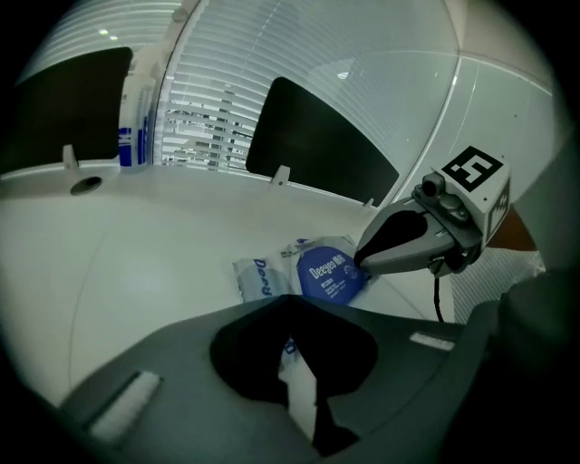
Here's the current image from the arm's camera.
I'm checking: point column 198, row 140 further than 20 inches from the camera? Answer: Nope.
I'm checking: point column 352, row 122 further than 34 inches from the camera? Answer: Nope.
I'm checking: point column 276, row 203 further than 20 inches from the camera? Answer: Nope.
I'm checking: point column 330, row 109 further than 19 inches from the camera? Answer: Nope.
I'm checking: point column 264, row 272 further than 2 inches from the camera? Answer: Yep.
